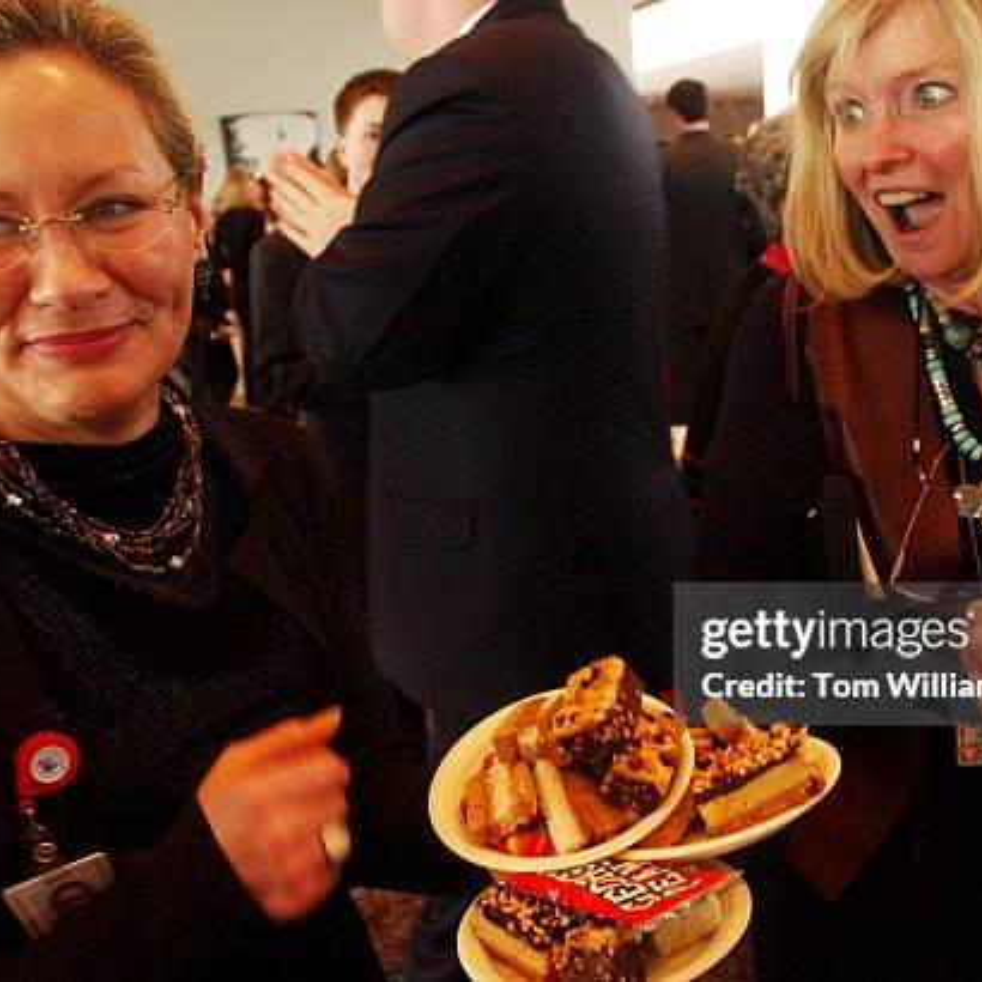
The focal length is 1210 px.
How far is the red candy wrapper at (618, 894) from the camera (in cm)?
79.1
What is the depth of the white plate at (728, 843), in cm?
80.6
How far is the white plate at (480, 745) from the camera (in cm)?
84.0
